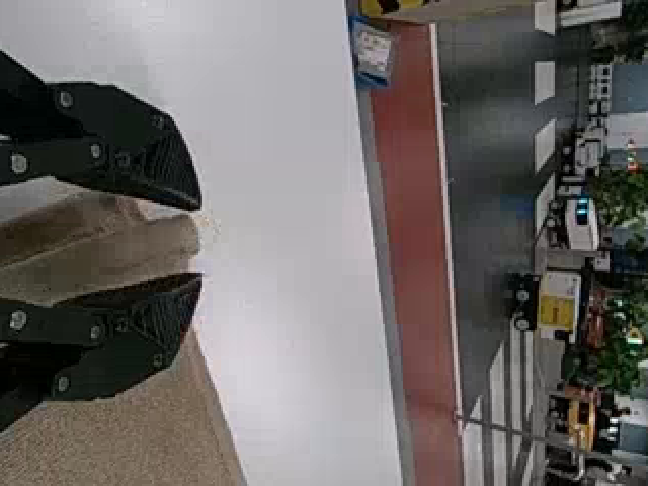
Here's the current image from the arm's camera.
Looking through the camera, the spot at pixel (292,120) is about 12.8 inches away.
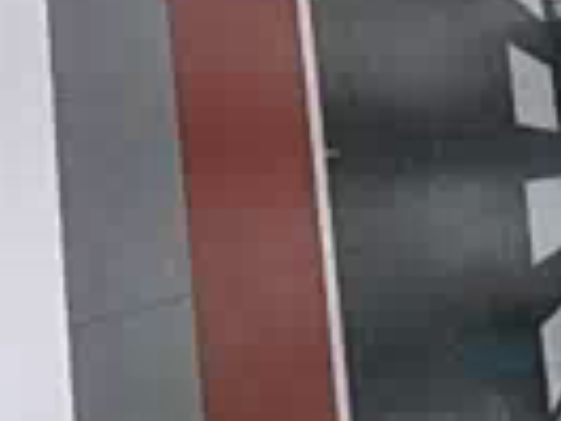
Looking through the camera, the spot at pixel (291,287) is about 109.4 inches away.
